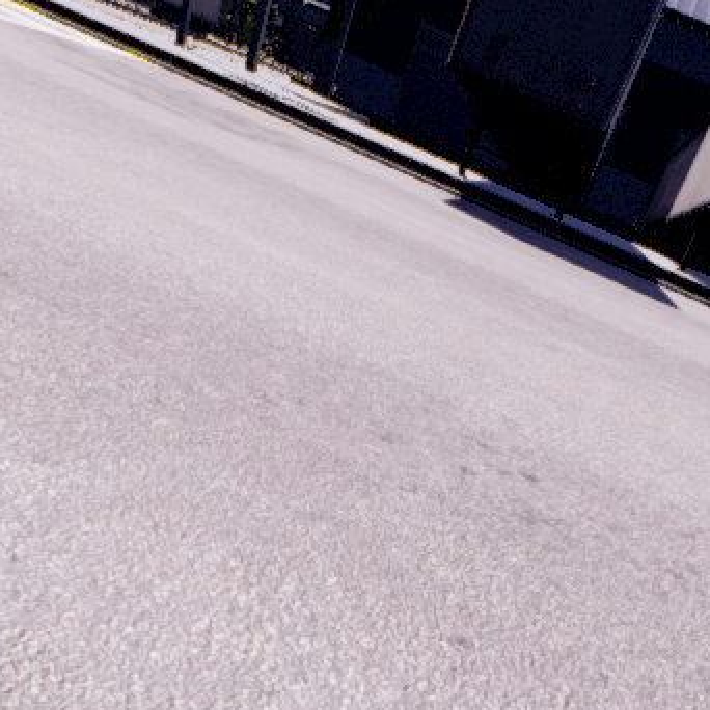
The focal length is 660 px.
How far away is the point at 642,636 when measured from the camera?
1.61 metres

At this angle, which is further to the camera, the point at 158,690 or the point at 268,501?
the point at 268,501

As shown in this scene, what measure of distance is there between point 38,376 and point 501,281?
470 centimetres

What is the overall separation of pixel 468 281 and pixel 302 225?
1.37 meters

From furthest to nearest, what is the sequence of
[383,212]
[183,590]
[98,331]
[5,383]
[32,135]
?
[383,212] → [32,135] → [98,331] → [5,383] → [183,590]

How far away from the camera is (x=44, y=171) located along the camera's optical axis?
13.1 feet

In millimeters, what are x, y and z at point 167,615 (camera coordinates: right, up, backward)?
(-349, -499, -1254)

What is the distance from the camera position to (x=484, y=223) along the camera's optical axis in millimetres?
10257

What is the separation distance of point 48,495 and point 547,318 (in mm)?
4351

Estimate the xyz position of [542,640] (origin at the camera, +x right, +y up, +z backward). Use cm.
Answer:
(46, -70, -148)

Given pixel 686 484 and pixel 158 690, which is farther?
pixel 686 484

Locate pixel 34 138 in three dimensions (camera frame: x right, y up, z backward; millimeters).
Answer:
(-1903, 1260, -4659)

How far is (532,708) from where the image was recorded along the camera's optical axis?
4.14 ft

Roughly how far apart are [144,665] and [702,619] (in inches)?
61.7

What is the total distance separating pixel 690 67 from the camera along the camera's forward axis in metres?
23.2

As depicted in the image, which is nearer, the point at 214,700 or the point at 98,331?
the point at 214,700

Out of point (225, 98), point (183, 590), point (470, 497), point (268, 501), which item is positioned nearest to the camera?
point (183, 590)

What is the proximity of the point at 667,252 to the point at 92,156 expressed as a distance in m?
20.4

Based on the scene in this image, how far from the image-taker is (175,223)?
3951 mm

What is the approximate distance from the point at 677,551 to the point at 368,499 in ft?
3.86

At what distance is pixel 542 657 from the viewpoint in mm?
1426

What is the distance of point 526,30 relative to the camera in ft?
34.3

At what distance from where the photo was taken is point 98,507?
1.50 meters
